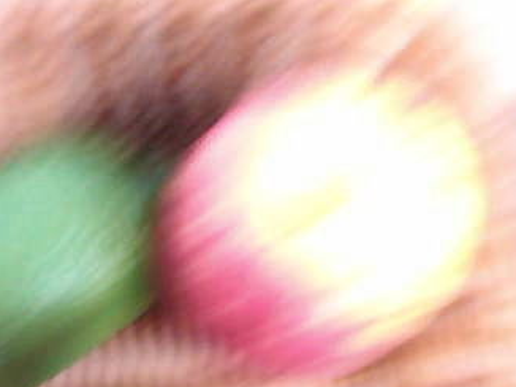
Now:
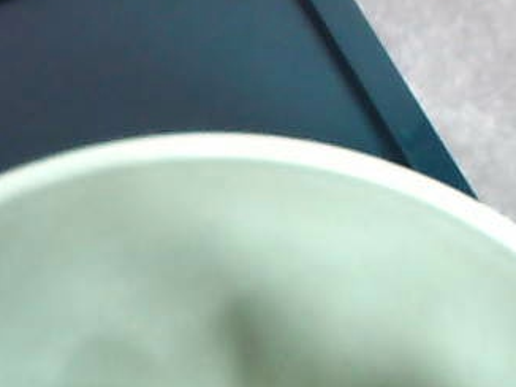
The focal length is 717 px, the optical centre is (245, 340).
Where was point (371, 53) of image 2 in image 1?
out of view
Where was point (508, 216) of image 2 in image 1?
out of view
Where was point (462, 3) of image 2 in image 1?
out of view
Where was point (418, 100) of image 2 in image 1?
out of view
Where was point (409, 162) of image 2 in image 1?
out of view
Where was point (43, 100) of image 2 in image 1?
out of view
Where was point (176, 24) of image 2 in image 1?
out of view
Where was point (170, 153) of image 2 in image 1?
out of view
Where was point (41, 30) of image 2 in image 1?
out of view
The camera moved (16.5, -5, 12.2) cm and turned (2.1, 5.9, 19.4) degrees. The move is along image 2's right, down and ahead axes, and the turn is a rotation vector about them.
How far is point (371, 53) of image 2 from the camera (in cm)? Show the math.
In image 1: out of view, so can't triangulate
Depth by eye ≈ 16.6 cm
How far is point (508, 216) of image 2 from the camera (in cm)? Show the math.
In image 1: out of view, so can't triangulate
Depth by eye ≈ 17.0 cm
